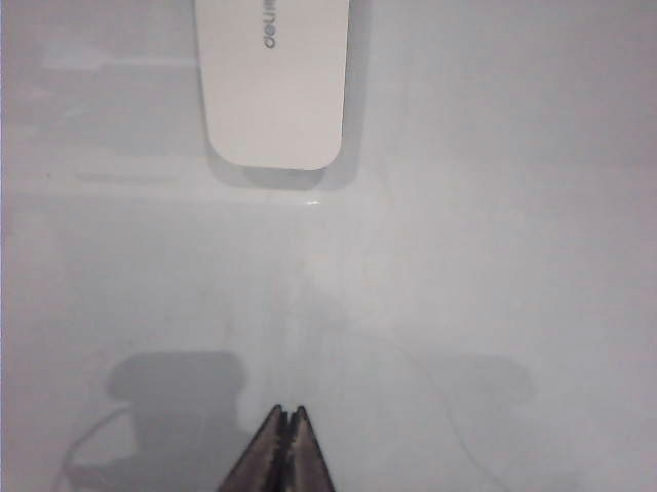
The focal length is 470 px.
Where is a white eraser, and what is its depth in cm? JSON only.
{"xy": [272, 55], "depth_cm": 19.9}
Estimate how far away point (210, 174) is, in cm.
23.1
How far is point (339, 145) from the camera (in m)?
0.219
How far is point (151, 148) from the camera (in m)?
0.224
